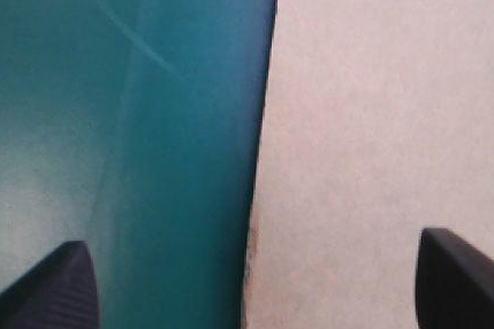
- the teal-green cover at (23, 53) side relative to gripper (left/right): left
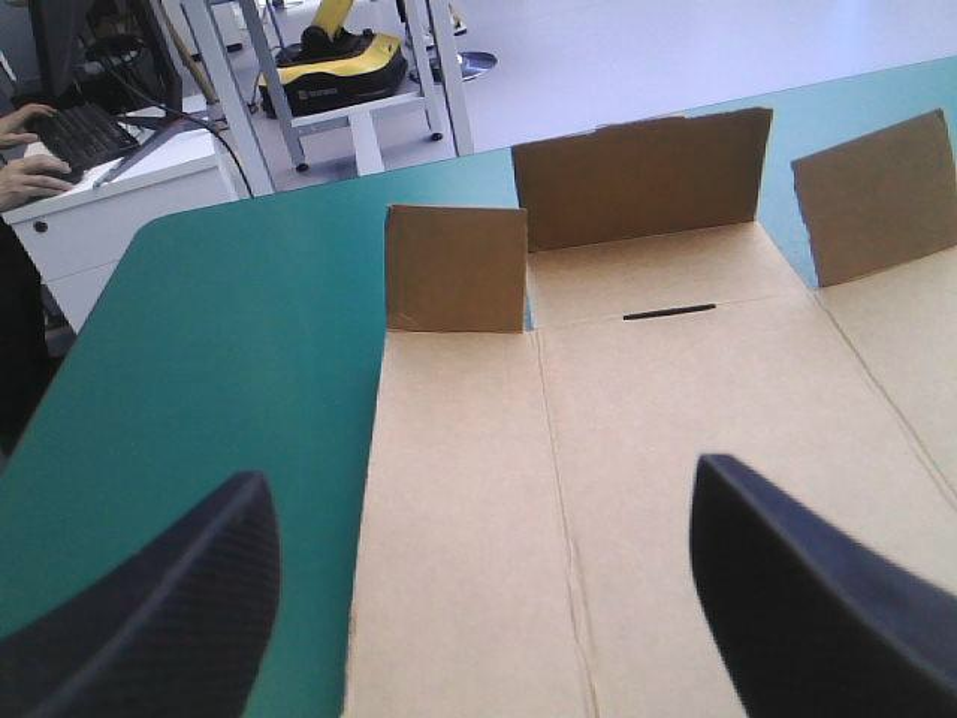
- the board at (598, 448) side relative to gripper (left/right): right
